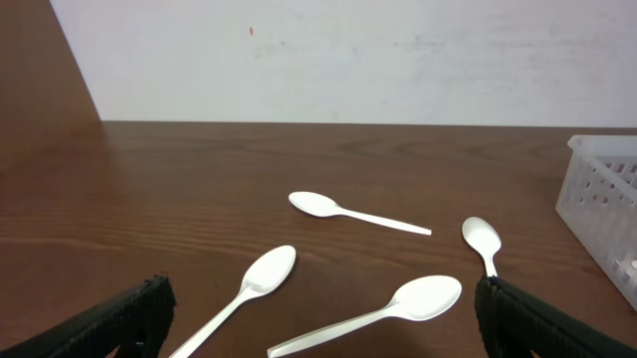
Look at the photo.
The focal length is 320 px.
[request] gap between jaw tips and the white plastic spoon seen at (269, 271)? (Unit: cm)
[reply] about 22.1 cm
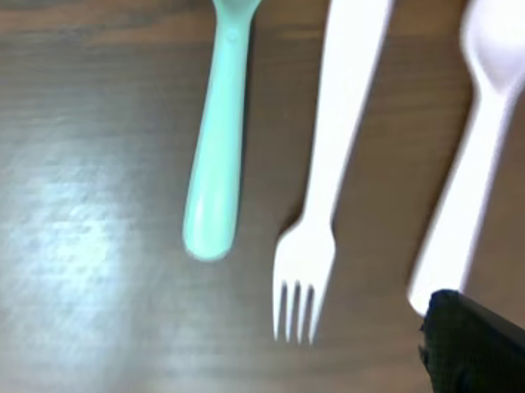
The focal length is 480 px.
[request] gap between jaw tips and the white plastic spoon seen at (513, 16)? (Unit: cm)
[reply] about 16.0 cm
